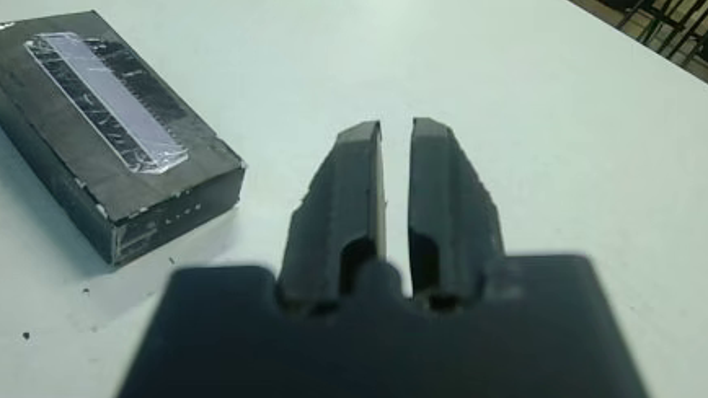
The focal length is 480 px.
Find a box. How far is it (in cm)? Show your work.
Location: (100, 134)
Edge pixels: (31, 169), (155, 71)
Span in the image = √((155 − 31)² + (169 − 71)²) = 158 px
Physical span ≈ 6.3 cm
Distance from the camera = focal length × physical span ÷ span in the image = 480 × 6.3 ÷ 158 = 19.1 cm
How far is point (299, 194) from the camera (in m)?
0.230
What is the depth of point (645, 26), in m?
2.368
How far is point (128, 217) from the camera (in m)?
0.167
